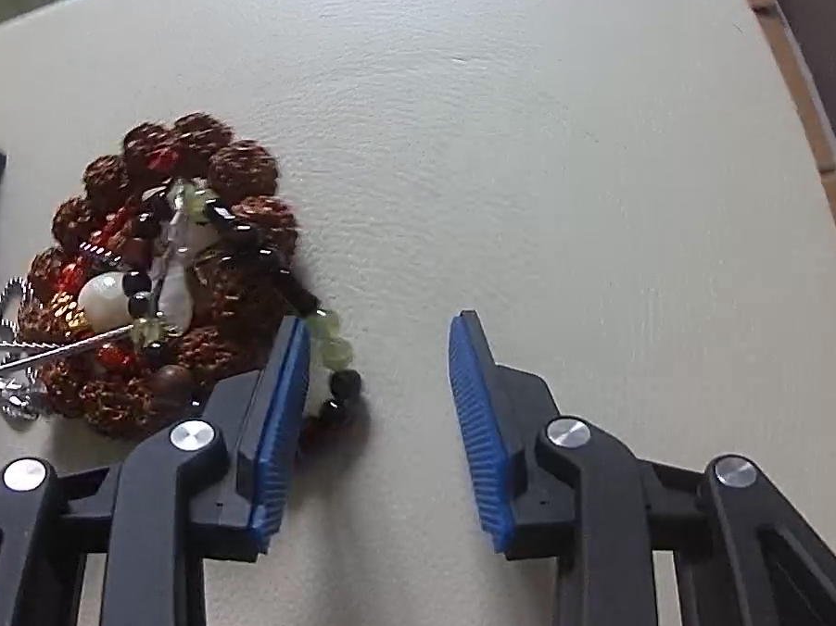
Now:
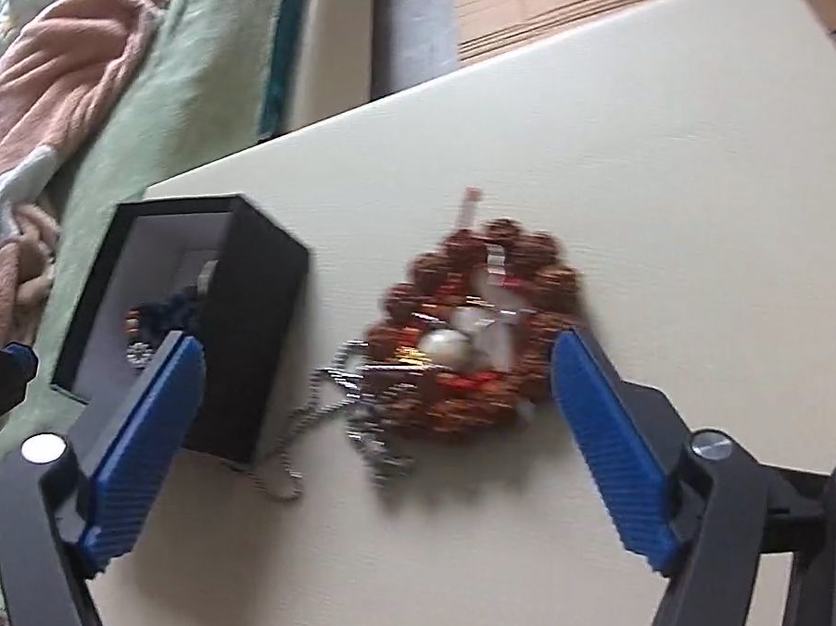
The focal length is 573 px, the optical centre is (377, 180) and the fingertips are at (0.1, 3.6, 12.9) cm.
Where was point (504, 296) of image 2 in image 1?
[193, 230]
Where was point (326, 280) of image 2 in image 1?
[21, 195]
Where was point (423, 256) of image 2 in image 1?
[97, 160]
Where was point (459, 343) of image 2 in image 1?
[113, 295]
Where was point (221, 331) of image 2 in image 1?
out of view
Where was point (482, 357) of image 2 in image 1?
[147, 317]
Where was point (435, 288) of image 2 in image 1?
[111, 210]
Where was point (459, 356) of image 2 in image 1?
[110, 314]
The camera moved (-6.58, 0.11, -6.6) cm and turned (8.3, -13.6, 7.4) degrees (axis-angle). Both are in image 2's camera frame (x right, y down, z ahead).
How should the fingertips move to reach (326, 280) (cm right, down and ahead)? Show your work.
In image 1: (21, 195)
Lens distortion: too large to triangulate
Depth by eye ≈ 28.4 cm
Right of the camera = (x − centre x) × depth ÷ focal length = (326 − 377) × 28.4 ÷ 573 = -2.5 cm
Down from the camera = (y − centre y) × depth ÷ focal length = (280 − 180) × 28.4 ÷ 573 = 5.0 cm
From the fingertips = (right, down, depth) − fingertips = (-2.5, 5.0, 28.4) − (0.1, 3.6, 12.9) = (-2.6, 1.4, 15.5) cm
Between the fingers? no
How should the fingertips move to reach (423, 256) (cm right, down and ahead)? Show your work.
In image 1: (97, 160)
Lens distortion: too large to triangulate
Depth by eye ≈ 24.2 cm
Right of the camera = (x − centre x) × depth ÷ focal length = (423 − 377) × 24.2 ÷ 573 = 1.9 cm
Down from the camera = (y − centre y) × depth ÷ focal length = (256 − 180) × 24.2 ÷ 573 = 3.2 cm
From the fingertips = (right, down, depth) − fingertips = (1.9, 3.2, 24.2) − (0.1, 3.6, 12.9) = (1.8, -0.4, 11.3) cm
Between the fingers? no
